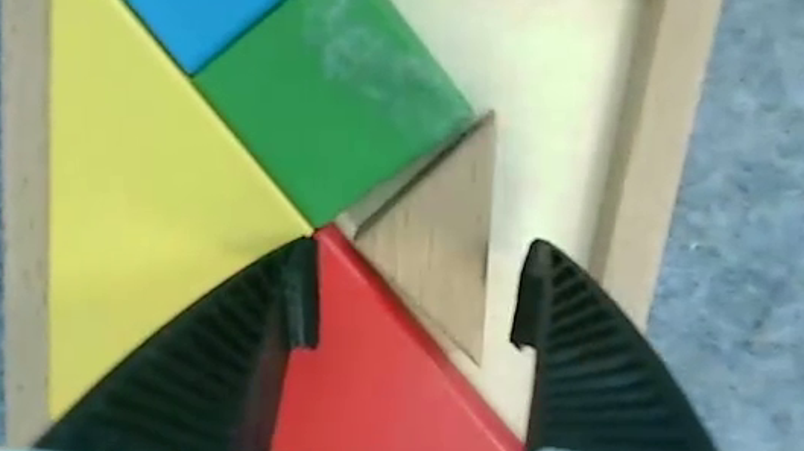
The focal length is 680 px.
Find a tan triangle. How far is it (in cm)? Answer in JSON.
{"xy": [427, 243], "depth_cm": 12.1}
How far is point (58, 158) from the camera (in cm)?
12.3
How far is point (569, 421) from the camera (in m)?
0.083
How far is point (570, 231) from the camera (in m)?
0.128
